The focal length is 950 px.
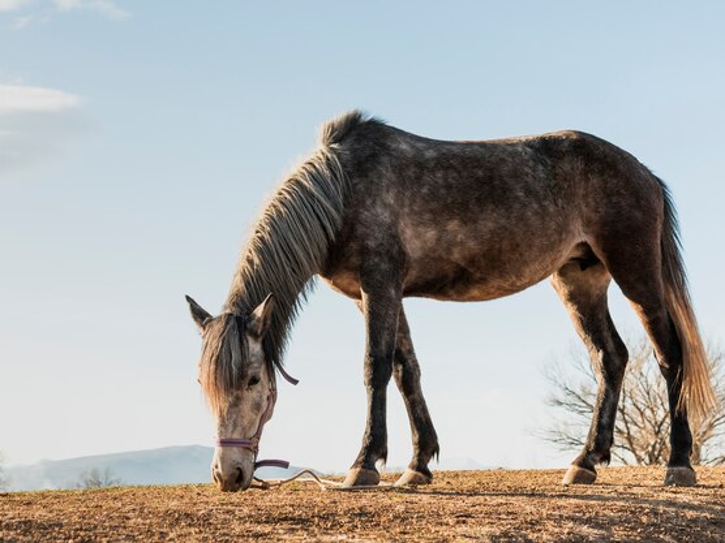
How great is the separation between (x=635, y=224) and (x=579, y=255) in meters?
0.64

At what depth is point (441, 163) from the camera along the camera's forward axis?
888 cm

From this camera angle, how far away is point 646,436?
25953 millimetres

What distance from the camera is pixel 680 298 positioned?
10080 millimetres

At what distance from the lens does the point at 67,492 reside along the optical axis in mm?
9137

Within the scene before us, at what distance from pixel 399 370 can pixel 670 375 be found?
292 centimetres

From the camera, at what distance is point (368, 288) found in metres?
7.95

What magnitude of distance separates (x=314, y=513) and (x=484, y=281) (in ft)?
11.6

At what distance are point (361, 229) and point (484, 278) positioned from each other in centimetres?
147

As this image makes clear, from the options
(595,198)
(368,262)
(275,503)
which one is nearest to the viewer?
(275,503)

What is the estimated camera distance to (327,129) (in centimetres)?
891

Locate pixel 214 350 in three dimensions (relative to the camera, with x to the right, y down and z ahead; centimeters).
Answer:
(-107, 57, 687)

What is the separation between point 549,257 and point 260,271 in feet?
10.1

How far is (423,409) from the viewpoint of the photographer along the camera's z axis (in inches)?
345

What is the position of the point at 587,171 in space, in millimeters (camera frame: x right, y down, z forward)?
(2292, -1023, 9670)

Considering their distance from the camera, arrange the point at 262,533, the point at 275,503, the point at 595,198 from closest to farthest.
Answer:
1. the point at 262,533
2. the point at 275,503
3. the point at 595,198

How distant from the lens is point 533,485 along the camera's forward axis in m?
8.93

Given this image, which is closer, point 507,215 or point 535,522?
point 535,522

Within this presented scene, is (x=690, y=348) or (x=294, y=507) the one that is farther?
(x=690, y=348)

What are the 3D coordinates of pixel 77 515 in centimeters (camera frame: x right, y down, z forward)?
(-187, 160, 623)

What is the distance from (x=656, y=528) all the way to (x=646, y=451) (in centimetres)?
2009

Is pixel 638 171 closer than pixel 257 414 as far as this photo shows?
No

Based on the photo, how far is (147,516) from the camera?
20.1 ft
